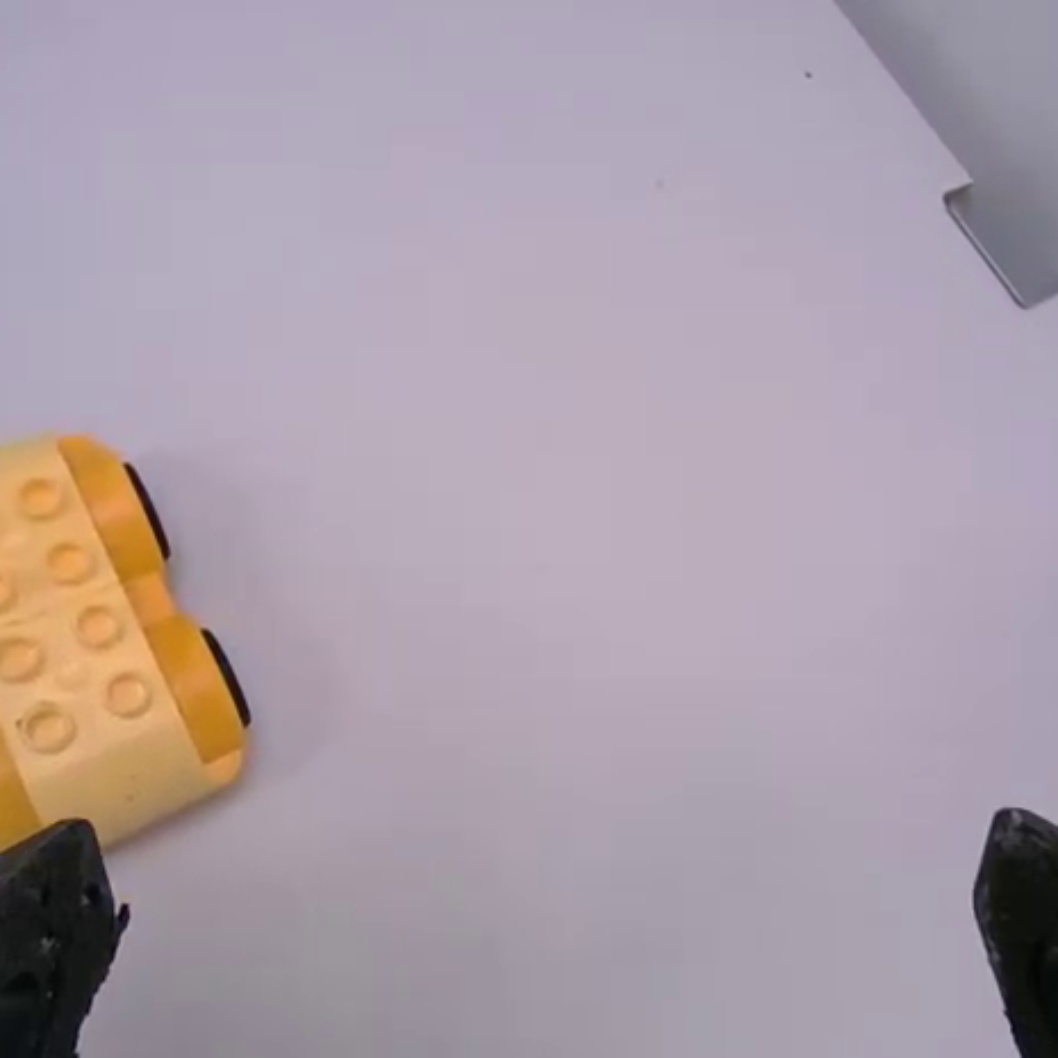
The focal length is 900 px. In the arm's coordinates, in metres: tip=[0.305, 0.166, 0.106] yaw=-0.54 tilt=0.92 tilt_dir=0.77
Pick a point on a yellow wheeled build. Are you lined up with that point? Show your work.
Yellow wheeled build: at (7, 567)
Where the gripper would land, going straight down: (362, 908)
Gap right in the picture ≈ -0.083 m
Gap up in the picture ≈ 0.063 m
Picture right, in the arm's axes = (cos(yaw), sin(yaw)) = (cos(-0.54), sin(-0.54)) = (0.858, -0.514)
Picture up, in the arm's axes = (-sin(yaw), cos(yaw)) = (0.514, 0.858)
Move = gap right × picture right + gap up × picture up = -0.083 × (0.858, -0.514) + 0.063 × (0.514, 0.858) = (-0.039, 0.097) m
New position = tip + move = (0.305, 0.166) + (-0.039, 0.097) = (0.266, 0.263) m
Length of the move = √((-0.039)² + 0.097²) = 0.105 m
Lined up (within 0.02 m)? 0.105 ≥ 0.02, so no
